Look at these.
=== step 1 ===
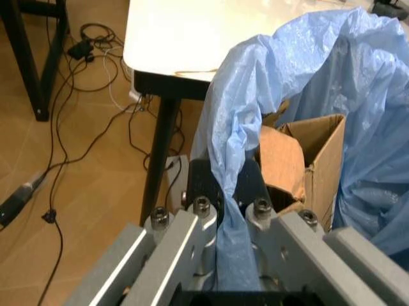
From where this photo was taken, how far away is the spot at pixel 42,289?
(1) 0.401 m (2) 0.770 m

(2) 0.770 m

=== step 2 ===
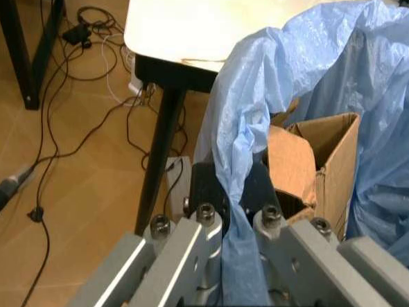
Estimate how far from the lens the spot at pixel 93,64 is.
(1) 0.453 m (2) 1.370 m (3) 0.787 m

(2) 1.370 m

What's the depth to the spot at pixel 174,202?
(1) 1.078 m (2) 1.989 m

(1) 1.078 m

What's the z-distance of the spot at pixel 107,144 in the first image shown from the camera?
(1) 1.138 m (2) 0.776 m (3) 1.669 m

(1) 1.138 m

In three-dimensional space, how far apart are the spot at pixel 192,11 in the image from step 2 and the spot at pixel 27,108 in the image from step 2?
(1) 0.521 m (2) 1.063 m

(2) 1.063 m

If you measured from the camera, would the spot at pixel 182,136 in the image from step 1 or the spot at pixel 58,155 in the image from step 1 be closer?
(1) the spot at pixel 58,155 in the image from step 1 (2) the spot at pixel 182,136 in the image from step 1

(1) the spot at pixel 58,155 in the image from step 1

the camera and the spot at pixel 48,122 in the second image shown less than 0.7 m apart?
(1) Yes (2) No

(2) No

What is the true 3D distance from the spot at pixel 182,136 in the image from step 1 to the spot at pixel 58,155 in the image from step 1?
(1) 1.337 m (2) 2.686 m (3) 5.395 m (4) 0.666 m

(4) 0.666 m

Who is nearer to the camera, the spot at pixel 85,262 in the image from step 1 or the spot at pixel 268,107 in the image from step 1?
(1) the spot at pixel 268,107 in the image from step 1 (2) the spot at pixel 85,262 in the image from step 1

(1) the spot at pixel 268,107 in the image from step 1

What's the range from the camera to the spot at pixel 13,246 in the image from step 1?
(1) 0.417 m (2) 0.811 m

(2) 0.811 m

